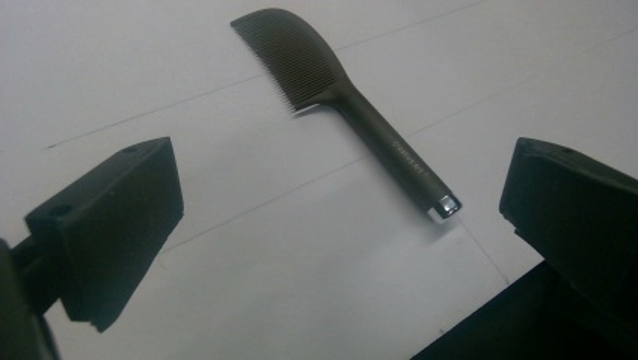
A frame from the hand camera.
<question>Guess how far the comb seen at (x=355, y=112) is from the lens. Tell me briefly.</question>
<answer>The comb seen at (x=355, y=112) is at a depth of 217 millimetres.</answer>
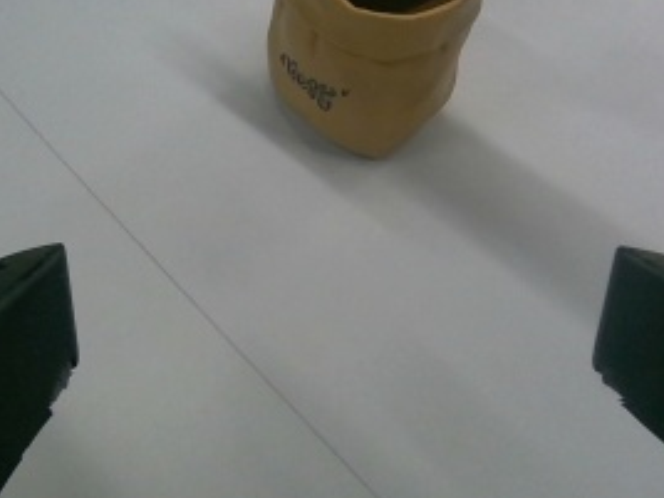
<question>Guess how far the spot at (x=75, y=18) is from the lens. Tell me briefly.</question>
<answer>The spot at (x=75, y=18) is at a depth of 279 millimetres.</answer>
